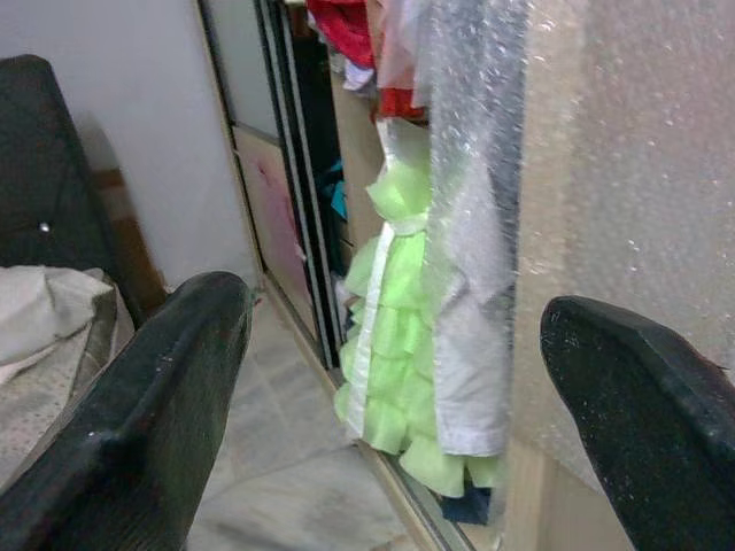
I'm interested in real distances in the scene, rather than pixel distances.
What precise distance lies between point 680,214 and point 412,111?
44.6cm

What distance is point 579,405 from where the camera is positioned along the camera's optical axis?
0.089 metres

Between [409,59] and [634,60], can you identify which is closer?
[634,60]

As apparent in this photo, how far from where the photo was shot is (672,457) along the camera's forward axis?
0.209 ft

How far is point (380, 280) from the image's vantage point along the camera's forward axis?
33.38 inches

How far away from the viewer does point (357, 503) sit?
3.173ft

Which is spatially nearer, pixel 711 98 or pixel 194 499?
pixel 194 499

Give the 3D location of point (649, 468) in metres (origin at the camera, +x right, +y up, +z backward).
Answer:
(0.042, -0.028, -0.069)

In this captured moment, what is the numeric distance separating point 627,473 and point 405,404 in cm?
76.0

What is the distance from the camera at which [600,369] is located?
8.0 cm

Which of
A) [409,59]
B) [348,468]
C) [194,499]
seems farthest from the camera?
[348,468]

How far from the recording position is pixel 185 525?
0.073 m

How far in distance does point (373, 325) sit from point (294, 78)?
0.553m

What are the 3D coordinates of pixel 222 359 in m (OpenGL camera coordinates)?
(-0.026, -0.015, -0.083)

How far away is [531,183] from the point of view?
0.307m

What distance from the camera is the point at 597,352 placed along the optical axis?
3.18 inches

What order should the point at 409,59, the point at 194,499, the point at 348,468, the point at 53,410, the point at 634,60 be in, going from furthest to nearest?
the point at 348,468 → the point at 53,410 → the point at 409,59 → the point at 634,60 → the point at 194,499

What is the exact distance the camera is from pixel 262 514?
37.93 inches

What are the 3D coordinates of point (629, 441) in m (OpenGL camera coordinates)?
(0.041, -0.026, -0.073)

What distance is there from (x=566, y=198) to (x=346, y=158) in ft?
2.776

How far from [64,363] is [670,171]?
3.380ft

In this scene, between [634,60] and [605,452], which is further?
[634,60]

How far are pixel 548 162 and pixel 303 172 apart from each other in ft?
2.756
